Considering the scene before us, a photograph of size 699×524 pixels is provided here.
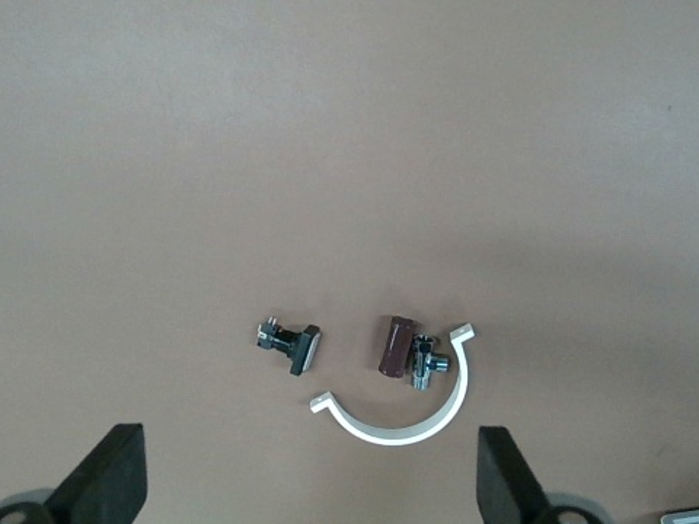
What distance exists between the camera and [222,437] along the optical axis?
2.174 feet

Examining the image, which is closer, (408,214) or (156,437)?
(408,214)

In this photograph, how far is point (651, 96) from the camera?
1.884ft

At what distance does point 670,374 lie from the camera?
0.632m

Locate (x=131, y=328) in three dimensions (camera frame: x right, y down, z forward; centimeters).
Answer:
(-24.7, 7.5, 64.0)

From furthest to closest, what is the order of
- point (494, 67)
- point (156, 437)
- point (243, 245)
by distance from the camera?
1. point (156, 437)
2. point (243, 245)
3. point (494, 67)

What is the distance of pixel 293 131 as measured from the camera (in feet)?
1.940

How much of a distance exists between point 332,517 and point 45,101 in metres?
0.571

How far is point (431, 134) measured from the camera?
58.8cm

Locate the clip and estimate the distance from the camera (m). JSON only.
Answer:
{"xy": [401, 435], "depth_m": 0.641}

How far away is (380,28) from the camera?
56.8 centimetres

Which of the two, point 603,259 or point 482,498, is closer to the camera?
point 482,498

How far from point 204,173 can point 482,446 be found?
1.687 feet

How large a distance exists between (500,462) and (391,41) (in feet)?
1.699

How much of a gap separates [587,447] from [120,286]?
22.13 inches

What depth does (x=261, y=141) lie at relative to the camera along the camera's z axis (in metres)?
0.594

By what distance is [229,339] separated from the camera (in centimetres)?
63.9

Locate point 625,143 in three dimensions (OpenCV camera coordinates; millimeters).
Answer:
(288, -124, 584)
